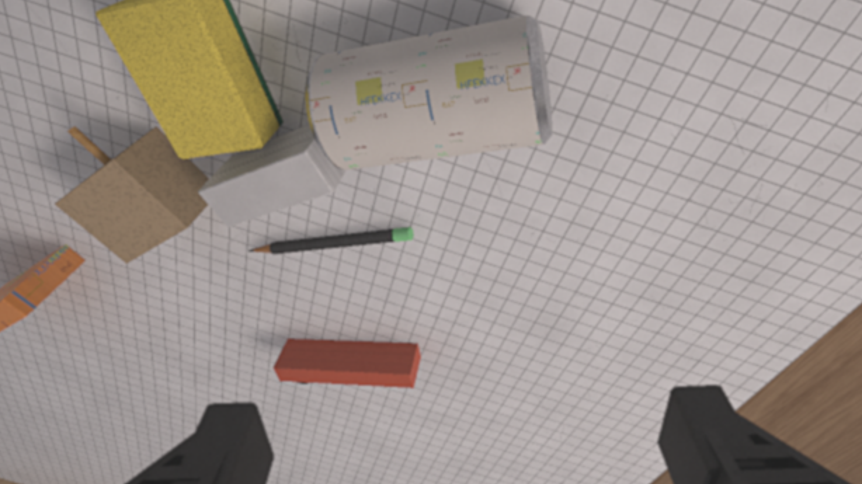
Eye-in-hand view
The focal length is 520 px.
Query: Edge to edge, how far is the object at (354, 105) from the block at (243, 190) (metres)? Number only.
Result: 0.014
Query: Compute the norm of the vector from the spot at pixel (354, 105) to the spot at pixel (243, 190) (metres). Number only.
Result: 0.111
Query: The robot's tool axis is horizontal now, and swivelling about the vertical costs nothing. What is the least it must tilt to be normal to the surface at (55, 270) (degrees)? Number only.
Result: 0
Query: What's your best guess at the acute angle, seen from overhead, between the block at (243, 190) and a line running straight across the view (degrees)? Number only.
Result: 26
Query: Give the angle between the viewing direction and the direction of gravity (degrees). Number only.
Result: 42
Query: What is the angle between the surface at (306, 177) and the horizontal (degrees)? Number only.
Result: 0
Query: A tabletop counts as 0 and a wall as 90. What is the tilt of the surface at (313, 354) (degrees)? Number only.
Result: 90
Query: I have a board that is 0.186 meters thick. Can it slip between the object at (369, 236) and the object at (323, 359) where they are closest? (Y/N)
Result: N
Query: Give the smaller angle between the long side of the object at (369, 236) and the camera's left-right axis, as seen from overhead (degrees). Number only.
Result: 16
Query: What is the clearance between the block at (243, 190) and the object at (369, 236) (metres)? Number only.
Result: 0.047
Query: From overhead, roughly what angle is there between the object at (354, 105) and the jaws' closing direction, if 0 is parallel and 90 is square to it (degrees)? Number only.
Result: 11
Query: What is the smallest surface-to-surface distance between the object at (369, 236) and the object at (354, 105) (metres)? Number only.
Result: 0.078
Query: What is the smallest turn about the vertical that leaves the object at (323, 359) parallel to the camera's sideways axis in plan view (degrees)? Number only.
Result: 9
